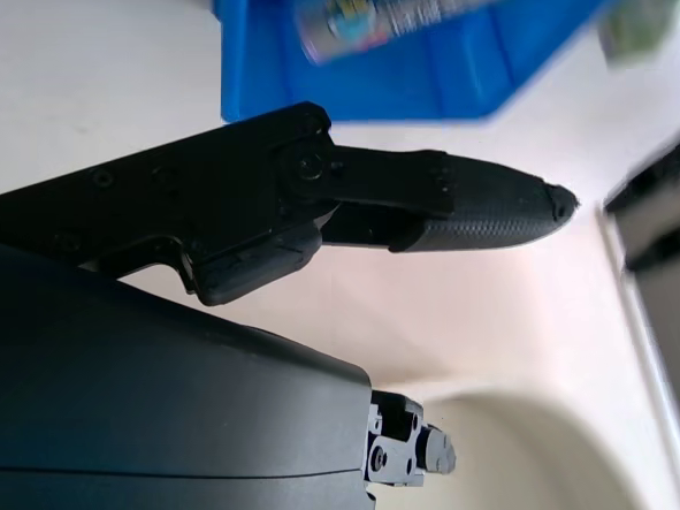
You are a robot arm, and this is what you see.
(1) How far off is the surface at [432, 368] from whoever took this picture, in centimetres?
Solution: 76.5 centimetres
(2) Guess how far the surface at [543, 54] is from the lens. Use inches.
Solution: 8.4 inches
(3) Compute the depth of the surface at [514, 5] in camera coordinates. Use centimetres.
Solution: 22.4 centimetres
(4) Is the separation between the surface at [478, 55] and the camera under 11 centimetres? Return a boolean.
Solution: false
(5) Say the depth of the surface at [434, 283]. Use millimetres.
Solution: 806 millimetres
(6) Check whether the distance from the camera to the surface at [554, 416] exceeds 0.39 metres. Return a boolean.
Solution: true
